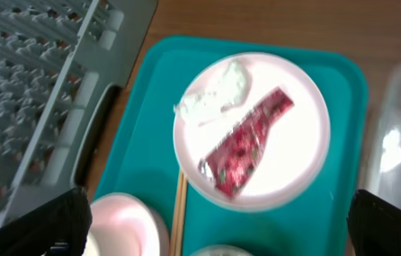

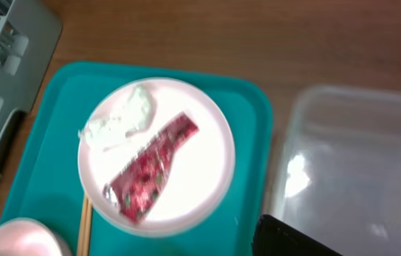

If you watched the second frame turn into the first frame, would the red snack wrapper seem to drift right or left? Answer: right
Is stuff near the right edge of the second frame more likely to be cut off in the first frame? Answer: yes
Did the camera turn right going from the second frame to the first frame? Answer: no
